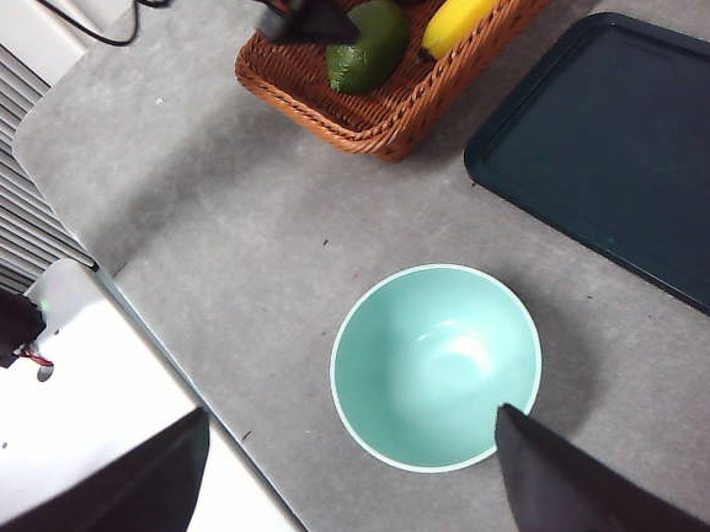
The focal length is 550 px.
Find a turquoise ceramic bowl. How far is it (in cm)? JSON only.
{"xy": [436, 348], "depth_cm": 36.3}
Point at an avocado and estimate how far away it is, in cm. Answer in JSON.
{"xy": [359, 65], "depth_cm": 43.5}
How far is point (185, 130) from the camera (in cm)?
56.7
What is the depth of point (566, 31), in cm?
43.1
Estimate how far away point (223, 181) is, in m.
0.516
